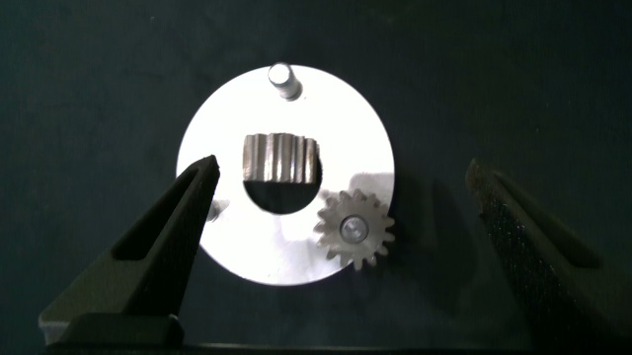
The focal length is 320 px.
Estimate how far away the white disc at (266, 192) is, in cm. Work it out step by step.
Actual size: about 13.5 cm
Endpoints: (215, 260), (348, 85)
Apparent size = sqrt((348 - 215)^2 + (260 - 85)^2) = 220 px
Depth = focal length * actual size / apparent size = 320 * 13.5 / 220 = 19.6 cm
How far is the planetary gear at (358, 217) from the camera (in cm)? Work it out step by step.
Actual size: about 3.7 cm
Endpoints: (339, 260), (370, 194)
Apparent size = sqrt((370 - 339)^2 + (260 - 194)^2) = 73 px
Depth = focal length * actual size / apparent size = 320 * 3.7 / 73 = 16.2 cm
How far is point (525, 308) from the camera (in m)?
0.086
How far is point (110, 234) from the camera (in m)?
0.213
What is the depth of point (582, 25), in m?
0.192
